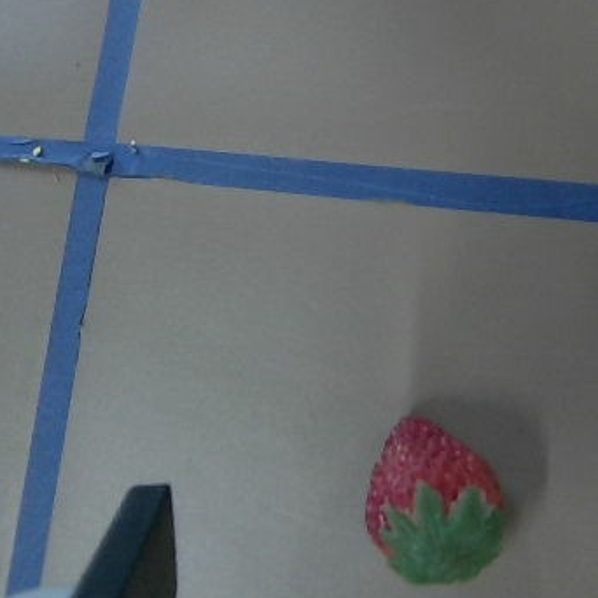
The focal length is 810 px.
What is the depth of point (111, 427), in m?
0.23
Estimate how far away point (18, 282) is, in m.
0.24
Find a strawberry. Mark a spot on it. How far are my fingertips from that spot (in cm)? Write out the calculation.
Where the fingertips would meet: pixel (396, 507), depth ≈ 16.0 cm
Strawberry: pixel (434, 497), depth ≈ 18.4 cm
Ahead = object depth - fingertip depth = 18.4 - 16.0 = 2.4 cm
Right of the fingertips ≈ 1.0 cm
Down from the fingertips ≈ 0.6 cm
Total distance = √(ahead² + right² + down²) = √(2.4² + 1.0² + 0.6²) = 2.7 cm
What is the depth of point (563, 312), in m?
0.21
